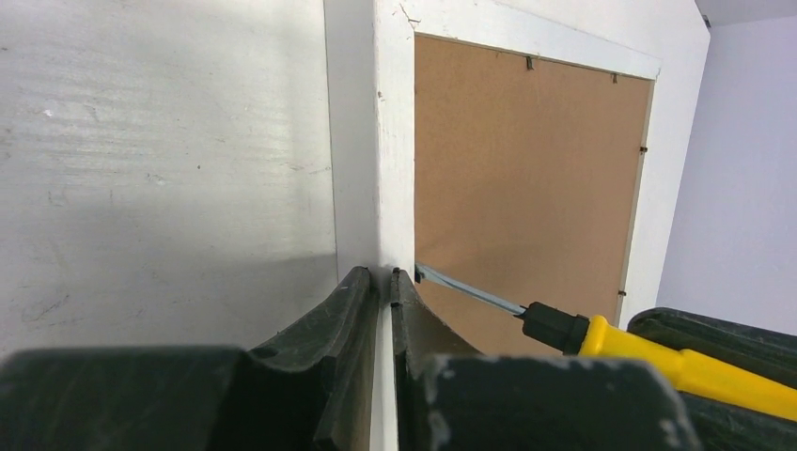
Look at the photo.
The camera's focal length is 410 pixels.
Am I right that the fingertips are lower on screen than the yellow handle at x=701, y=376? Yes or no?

No.

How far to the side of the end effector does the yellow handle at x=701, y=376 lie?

Right: 92 millimeters.

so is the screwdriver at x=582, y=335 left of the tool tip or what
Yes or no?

No.

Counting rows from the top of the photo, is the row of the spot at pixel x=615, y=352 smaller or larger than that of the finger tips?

Larger.

